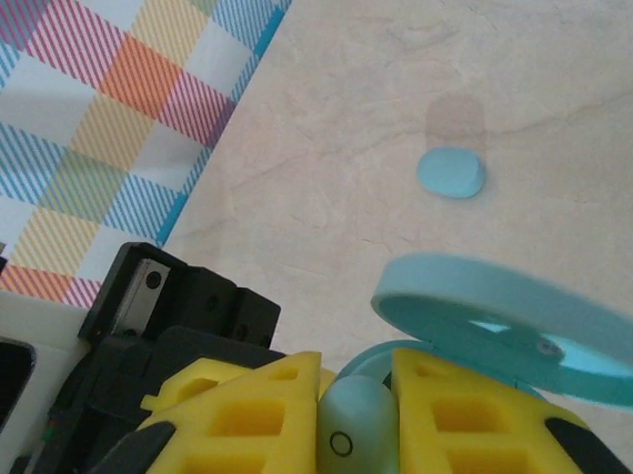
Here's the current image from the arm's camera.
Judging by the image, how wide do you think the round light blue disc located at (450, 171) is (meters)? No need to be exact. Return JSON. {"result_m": 0.06}
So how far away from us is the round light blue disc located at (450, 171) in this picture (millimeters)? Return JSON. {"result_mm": 373}
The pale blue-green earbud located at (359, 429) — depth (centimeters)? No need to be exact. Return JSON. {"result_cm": 7}
